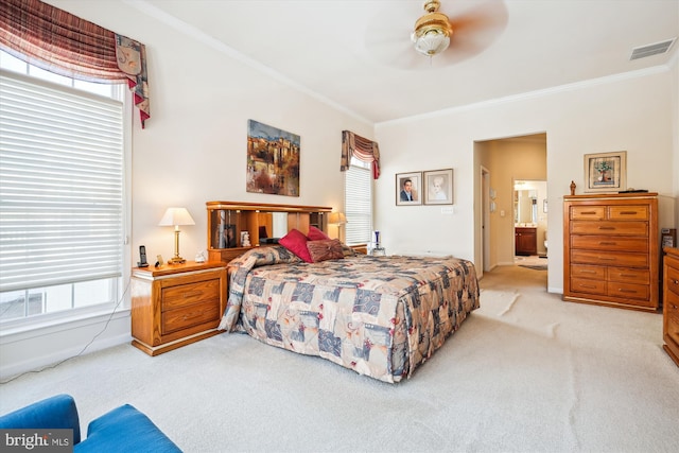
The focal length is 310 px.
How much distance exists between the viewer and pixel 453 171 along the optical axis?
214 inches

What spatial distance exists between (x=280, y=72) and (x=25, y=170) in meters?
2.93

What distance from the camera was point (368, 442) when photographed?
1551 millimetres

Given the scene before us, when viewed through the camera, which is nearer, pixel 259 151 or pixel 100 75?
pixel 100 75

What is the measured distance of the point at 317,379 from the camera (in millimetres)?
2160

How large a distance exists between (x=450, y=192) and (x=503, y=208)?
2.88 metres

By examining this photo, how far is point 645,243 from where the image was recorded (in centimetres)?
371

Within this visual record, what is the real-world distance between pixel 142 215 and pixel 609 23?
487cm

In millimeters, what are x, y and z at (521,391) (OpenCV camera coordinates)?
(1160, 1055, 1991)

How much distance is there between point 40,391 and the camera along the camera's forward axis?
201 cm

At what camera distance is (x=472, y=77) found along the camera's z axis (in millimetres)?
4227

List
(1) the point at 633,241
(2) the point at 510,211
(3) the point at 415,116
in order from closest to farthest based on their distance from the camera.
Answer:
(1) the point at 633,241, (3) the point at 415,116, (2) the point at 510,211

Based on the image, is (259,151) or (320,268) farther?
(259,151)

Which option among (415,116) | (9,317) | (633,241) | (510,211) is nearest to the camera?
(9,317)

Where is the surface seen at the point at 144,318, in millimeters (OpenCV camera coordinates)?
(-1619, 767, 2598)

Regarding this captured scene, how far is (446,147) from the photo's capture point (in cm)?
553

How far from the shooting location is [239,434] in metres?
1.61

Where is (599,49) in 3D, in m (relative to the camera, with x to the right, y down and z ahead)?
(2.96, -2.01, 3.54)

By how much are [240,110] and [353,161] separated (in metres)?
2.59

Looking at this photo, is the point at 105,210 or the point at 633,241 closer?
the point at 105,210

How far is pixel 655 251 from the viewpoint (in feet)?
12.0

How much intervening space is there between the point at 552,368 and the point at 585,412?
0.55m

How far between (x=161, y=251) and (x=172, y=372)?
1.25 metres
